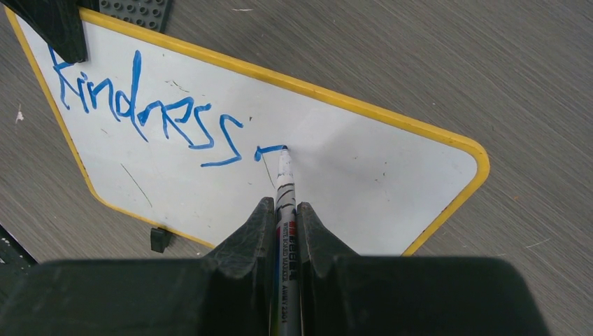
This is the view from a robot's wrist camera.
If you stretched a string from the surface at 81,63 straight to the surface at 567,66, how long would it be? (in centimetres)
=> It's about 48.9 centimetres.
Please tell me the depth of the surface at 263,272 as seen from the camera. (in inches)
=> 3.4 inches or so.
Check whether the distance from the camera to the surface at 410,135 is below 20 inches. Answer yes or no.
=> yes
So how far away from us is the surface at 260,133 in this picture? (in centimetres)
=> 19.2 centimetres.
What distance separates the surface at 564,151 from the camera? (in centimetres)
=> Its depth is about 34.0 centimetres.
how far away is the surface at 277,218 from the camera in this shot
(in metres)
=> 0.130 metres or so.
